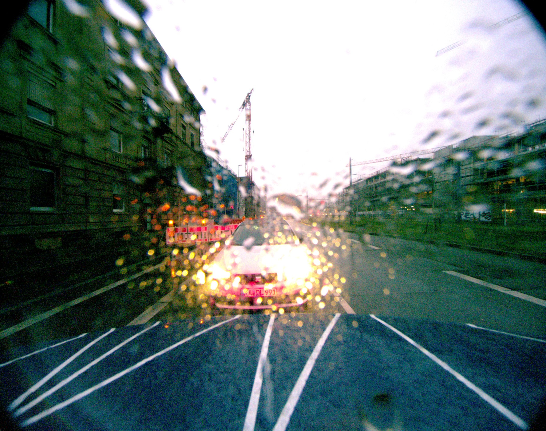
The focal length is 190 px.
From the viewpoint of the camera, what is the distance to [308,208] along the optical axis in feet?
204

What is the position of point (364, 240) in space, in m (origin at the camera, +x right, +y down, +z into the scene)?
(5.25, 1.29, 11.11)

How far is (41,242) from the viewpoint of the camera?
7741mm

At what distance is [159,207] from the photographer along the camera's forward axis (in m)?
15.6

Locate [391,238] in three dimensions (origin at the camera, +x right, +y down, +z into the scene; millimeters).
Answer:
(6780, 1183, 11080)

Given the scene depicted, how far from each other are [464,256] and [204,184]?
24948 millimetres

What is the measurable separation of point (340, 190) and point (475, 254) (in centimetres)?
2646

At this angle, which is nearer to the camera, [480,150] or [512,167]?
[512,167]

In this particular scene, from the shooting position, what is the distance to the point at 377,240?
10.6 meters

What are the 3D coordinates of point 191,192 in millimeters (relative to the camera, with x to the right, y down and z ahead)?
(-9195, -2828, 21430)

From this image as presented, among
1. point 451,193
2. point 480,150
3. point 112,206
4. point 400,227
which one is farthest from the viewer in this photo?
point 451,193

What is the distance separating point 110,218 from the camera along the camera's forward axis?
10828mm

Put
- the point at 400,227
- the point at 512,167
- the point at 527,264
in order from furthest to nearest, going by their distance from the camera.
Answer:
the point at 512,167 → the point at 400,227 → the point at 527,264

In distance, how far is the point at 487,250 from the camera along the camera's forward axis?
7.05 meters

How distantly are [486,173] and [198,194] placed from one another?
59337 mm

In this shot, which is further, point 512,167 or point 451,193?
point 451,193

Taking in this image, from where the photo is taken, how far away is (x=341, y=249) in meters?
8.47

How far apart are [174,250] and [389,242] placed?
1134 cm

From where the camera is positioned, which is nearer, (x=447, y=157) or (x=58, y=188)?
(x=58, y=188)

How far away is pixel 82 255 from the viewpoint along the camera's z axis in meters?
7.77

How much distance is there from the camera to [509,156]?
38013 mm

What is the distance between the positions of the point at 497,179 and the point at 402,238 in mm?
48234

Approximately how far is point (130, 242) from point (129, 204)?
106 inches
